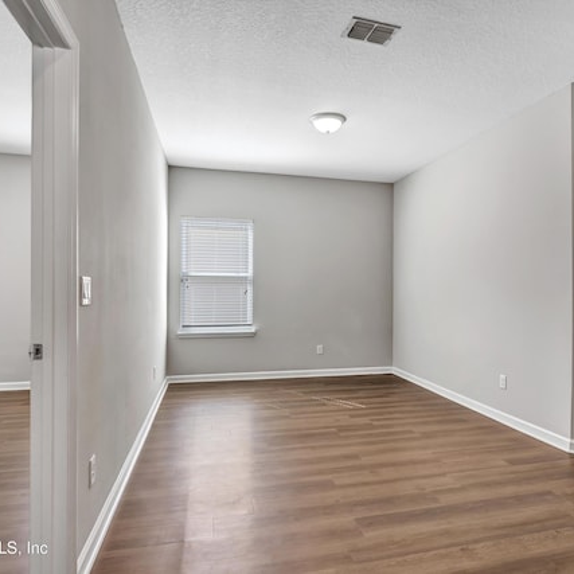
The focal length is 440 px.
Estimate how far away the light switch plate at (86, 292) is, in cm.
179.1
